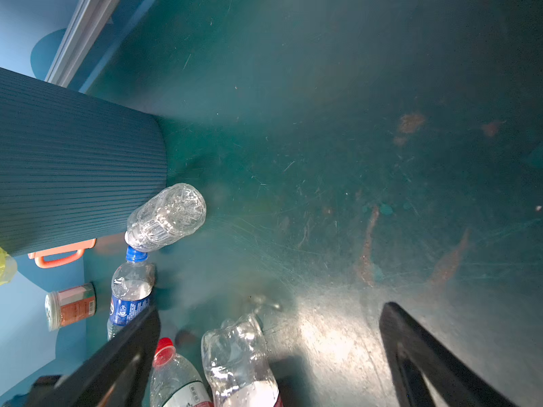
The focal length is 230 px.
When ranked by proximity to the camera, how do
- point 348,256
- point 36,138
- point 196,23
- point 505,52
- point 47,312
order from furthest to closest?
point 47,312, point 196,23, point 36,138, point 348,256, point 505,52

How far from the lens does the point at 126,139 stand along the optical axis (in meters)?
0.307

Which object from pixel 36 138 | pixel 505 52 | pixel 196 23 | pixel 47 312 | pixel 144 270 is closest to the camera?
pixel 505 52

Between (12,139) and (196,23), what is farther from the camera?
(196,23)

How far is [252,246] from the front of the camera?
0.256 m

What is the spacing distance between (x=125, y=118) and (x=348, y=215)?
0.331 meters

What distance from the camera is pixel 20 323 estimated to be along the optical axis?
0.593 m

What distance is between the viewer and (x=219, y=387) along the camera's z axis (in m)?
0.212

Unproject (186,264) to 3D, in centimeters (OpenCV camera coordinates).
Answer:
(-12.5, 8.1, 33.5)

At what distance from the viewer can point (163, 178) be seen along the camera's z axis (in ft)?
1.156

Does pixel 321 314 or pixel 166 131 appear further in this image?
pixel 166 131

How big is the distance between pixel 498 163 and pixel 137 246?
0.371m

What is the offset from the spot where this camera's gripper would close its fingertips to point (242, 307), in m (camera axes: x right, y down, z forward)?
(-0.029, 0.068, 0.173)

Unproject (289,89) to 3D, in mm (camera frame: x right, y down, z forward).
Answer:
(18, -104, 216)

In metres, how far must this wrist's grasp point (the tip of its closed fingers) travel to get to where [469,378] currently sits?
0.065

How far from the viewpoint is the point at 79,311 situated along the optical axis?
1.850 feet

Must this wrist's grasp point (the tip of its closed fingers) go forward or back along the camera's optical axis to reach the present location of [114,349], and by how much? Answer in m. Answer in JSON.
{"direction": "back", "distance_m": 0.025}

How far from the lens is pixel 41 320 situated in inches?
24.59

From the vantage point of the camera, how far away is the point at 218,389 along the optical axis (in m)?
0.213

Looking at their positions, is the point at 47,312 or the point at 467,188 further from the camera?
the point at 47,312

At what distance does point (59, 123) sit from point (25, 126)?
0.099 ft

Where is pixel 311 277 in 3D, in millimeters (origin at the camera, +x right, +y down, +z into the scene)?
(36, 62, 215)

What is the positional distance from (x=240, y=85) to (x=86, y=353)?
2.774 ft

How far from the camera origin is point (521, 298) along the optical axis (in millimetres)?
138

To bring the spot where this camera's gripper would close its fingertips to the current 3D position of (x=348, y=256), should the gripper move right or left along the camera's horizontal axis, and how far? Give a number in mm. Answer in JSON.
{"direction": "right", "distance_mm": 68}

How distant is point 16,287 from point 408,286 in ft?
2.888

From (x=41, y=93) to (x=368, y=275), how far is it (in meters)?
0.385
